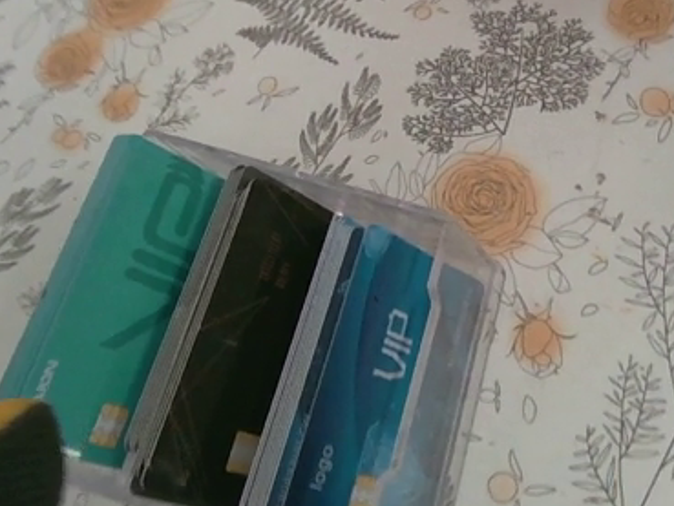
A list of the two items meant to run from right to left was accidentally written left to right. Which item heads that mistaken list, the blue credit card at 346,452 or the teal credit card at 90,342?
the teal credit card
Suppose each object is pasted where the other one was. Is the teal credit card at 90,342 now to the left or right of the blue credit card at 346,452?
right
